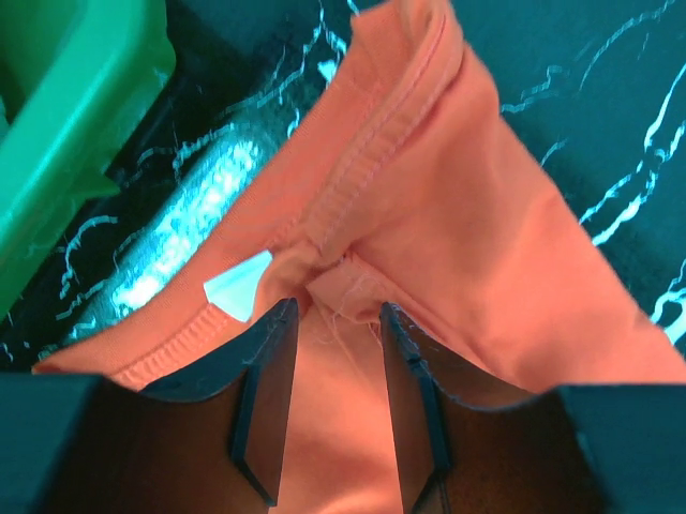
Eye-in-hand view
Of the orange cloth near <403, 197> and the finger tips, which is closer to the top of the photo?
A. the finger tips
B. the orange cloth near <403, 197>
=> B. the orange cloth near <403, 197>
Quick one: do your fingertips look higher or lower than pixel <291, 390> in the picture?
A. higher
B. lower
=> A. higher
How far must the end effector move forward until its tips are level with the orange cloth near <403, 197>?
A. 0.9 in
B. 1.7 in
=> A. 0.9 in
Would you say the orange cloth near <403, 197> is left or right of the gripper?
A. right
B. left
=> A. right
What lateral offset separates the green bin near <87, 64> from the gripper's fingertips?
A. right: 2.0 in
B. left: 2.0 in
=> B. left: 2.0 in
